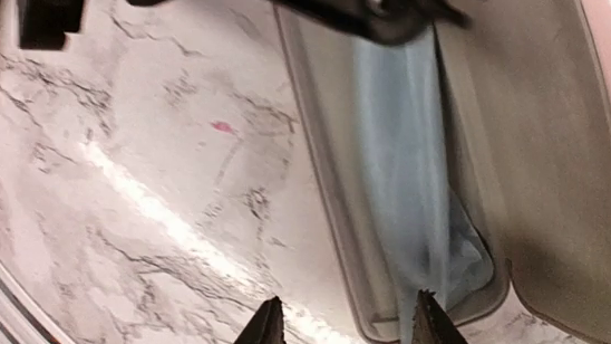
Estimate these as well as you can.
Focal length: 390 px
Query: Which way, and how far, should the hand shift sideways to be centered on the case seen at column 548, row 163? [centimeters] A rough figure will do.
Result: 7cm to the right, approximately.
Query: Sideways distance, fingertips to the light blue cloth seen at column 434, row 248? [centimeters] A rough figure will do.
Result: Around 3cm to the right.
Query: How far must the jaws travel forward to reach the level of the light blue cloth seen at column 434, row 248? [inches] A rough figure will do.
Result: The light blue cloth seen at column 434, row 248: 2in.
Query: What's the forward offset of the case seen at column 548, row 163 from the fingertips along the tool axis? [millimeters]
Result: Around 39mm forward.
